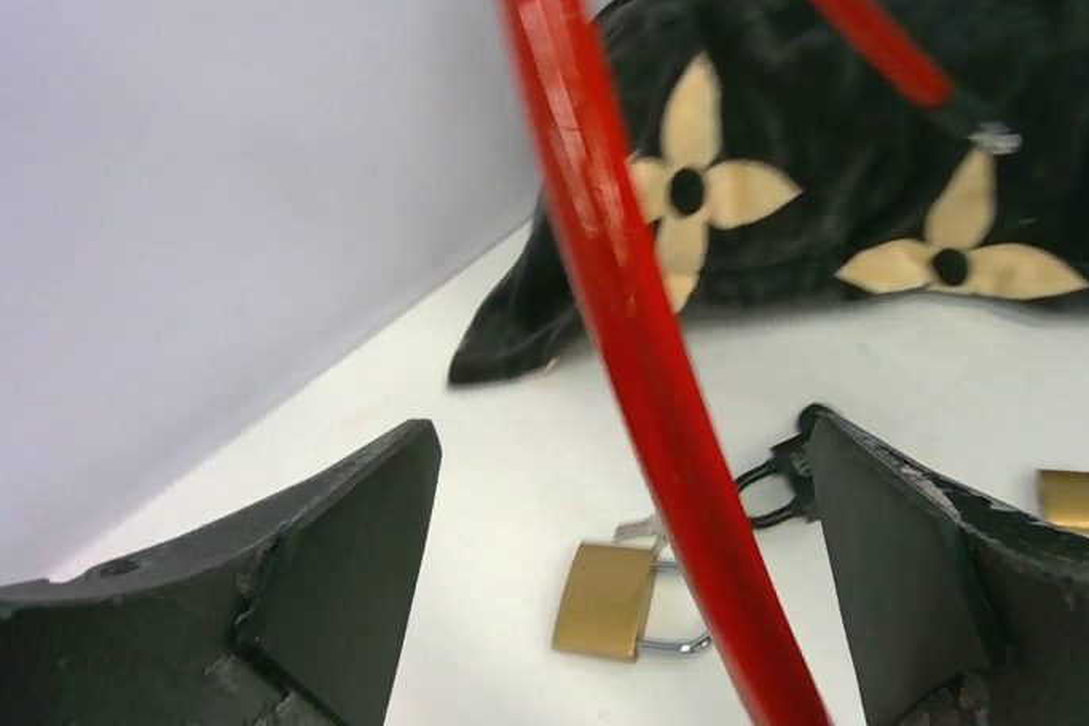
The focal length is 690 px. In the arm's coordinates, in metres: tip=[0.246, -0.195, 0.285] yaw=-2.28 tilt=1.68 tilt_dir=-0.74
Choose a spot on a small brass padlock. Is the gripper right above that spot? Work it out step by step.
Small brass padlock: at (1077, 509)
Going straight down, the gripper lands: below the picture
Gap right in the picture ~ 0.187 m
Gap up in the picture ~ 0.112 m
Picture right, in the arm's axes = (cos(yaw), sin(yaw)) = (cos(-2.28), sin(-2.28)) = (-0.651, -0.759)
Picture up, in the arm's axes = (-sin(yaw), cos(yaw)) = (0.759, -0.651)
Move = gap right * picture right + gap up * picture up = 0.187 * (-0.651, -0.759) + 0.112 * (0.759, -0.651) = (-0.037, -0.215) m
Target = tip + move = (0.246, -0.195) + (-0.037, -0.215) = (0.209, -0.410) m
Length of the move = sqrt((-0.037)**2 + (-0.215)**2) = 0.218 m
Lined up (within 0.02 m)? 0.218 >= 0.02, so no
